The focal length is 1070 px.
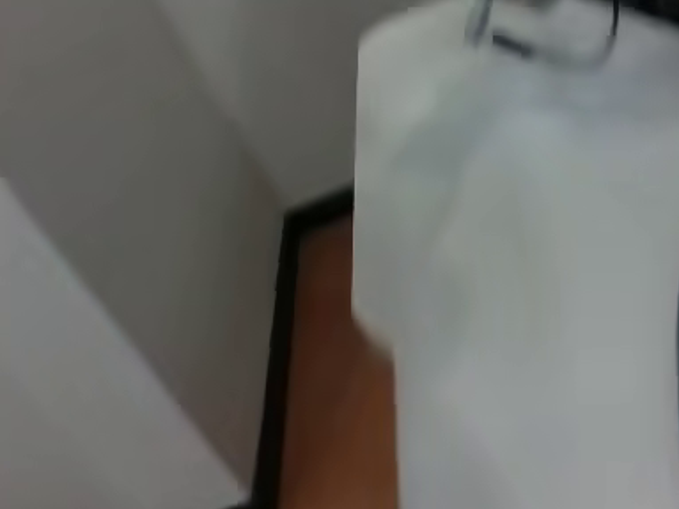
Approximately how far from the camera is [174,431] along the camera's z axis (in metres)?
1.55

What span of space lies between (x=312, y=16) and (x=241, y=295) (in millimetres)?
527

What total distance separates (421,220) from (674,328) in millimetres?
198

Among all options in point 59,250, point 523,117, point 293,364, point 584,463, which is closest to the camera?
point 584,463

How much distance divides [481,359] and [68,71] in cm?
118.1

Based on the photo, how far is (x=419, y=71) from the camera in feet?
2.61

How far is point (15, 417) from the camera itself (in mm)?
1538

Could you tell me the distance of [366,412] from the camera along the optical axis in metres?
1.73

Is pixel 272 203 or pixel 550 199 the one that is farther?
pixel 272 203

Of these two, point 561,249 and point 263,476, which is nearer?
point 561,249

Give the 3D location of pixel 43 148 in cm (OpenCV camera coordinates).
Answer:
(-39.1, -14.1, 142.7)

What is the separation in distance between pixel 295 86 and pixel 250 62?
0.10 meters

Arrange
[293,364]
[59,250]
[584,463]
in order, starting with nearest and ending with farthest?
1. [584,463]
2. [59,250]
3. [293,364]

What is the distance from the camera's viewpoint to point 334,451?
1689 mm

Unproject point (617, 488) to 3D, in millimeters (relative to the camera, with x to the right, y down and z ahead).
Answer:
(108, 91, 421)

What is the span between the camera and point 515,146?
0.65m

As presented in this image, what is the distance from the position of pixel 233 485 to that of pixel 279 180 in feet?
2.44

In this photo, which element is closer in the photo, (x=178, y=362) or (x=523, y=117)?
(x=523, y=117)

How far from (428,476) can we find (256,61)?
5.303 feet

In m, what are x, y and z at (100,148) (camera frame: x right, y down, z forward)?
(-0.348, -0.155, 1.567)

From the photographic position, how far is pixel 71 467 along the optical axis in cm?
159.5

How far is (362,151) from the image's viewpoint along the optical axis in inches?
29.13

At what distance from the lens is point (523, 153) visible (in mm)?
640
